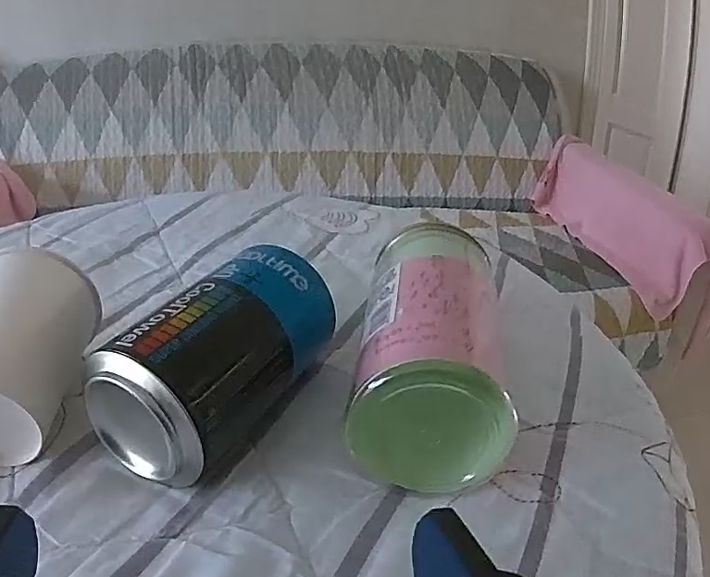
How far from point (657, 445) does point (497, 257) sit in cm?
20.3

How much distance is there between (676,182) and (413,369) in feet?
8.86

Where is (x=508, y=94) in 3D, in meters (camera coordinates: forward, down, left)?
(1.513, -0.545, -0.450)

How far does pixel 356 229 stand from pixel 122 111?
3.377 ft

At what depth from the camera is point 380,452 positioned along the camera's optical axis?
0.708 ft

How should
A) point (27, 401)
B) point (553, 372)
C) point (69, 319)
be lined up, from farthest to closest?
point (553, 372), point (69, 319), point (27, 401)

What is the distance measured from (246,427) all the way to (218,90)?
4.064ft

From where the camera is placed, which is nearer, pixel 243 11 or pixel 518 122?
pixel 243 11

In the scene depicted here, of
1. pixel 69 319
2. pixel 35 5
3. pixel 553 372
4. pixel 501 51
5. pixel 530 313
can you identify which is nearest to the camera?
pixel 69 319

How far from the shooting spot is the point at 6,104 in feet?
3.82

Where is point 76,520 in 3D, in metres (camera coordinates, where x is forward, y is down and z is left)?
(0.188, 0.089, 0.106)

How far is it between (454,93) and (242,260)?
1350 millimetres

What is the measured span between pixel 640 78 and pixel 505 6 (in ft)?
3.90

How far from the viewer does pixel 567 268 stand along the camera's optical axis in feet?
4.09

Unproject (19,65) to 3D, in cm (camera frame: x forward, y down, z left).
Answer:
(124.6, -63.1, 83.8)

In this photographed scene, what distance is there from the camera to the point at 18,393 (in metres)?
0.19

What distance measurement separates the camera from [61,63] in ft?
4.10

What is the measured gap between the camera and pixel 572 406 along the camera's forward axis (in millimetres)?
280

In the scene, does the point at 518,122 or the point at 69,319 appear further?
the point at 518,122

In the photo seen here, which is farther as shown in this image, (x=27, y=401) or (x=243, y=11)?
(x=243, y=11)

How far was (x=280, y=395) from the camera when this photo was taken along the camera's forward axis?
9.62 inches

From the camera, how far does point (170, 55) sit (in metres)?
1.32

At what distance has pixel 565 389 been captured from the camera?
0.29 metres
